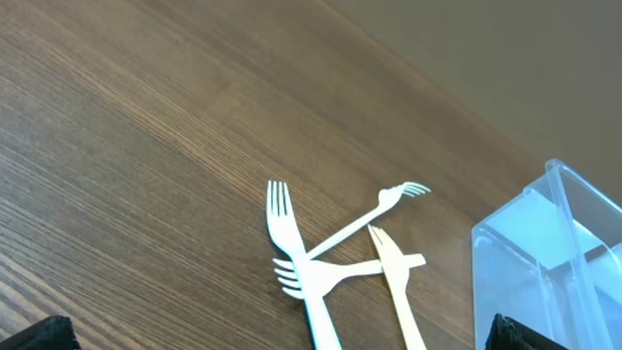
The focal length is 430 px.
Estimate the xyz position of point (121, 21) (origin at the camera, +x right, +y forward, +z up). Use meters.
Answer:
(-0.150, 0.332, 0.122)

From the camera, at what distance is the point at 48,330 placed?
81mm

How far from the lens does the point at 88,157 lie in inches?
9.57

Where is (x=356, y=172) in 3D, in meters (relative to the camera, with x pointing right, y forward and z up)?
(0.040, 0.386, 0.002)

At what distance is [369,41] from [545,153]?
30.8 cm

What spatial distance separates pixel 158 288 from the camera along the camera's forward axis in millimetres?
220

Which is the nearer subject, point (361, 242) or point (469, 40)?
point (361, 242)

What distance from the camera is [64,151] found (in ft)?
0.776

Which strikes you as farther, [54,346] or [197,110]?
[197,110]

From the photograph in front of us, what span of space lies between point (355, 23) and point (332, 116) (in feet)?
0.767

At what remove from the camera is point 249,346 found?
0.230 meters

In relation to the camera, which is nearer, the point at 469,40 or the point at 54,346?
the point at 54,346

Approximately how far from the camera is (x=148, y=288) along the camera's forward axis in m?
0.217

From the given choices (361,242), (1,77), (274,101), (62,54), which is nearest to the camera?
(1,77)

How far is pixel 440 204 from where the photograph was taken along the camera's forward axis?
433 mm

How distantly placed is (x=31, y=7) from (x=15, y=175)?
0.146 metres

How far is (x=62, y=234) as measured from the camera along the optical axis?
20.9 cm

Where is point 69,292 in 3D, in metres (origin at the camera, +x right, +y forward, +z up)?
(-0.115, 0.194, -0.056)

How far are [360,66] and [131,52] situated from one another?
0.283m

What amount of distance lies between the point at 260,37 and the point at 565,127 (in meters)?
0.447

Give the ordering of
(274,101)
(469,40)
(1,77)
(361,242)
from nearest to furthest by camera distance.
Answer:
(1,77)
(361,242)
(274,101)
(469,40)

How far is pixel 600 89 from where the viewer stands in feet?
1.886

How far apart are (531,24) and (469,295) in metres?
0.364
